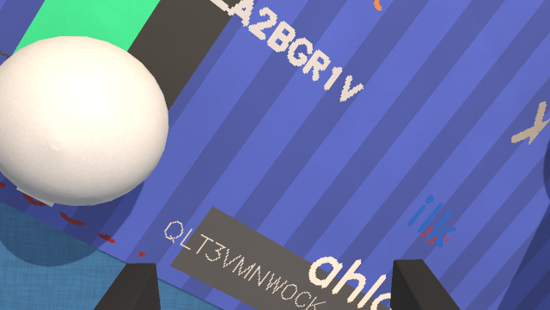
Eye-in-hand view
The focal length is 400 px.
So how far away from us is the ball seen at (79, 120) in this picture? Tell me briefly. -> Around 4.4 inches.
Depth reading at pixel (2, 309)? Tell me briefly. -> 7.2 inches, roughly.
Has pixel (504, 163) got more than 12 inches of space between it and the camera? Answer yes or no. -> No.
Report the depth value at pixel (265, 308). Tell me briefly. -> About 8.2 inches.
the depth at pixel (60, 61)? Tell me briefly. -> About 4.5 inches from the camera.
How much distance separates the camera from pixel (469, 65)? Tell me briefly. -> The camera is 7.5 inches from pixel (469, 65).
depth from camera for pixel (443, 158)
Tell me briefly. -> I'd say 8.0 inches.
Find the distance between pixel (485, 168) and the camera. Tell me briefly. -> About 8.2 inches.
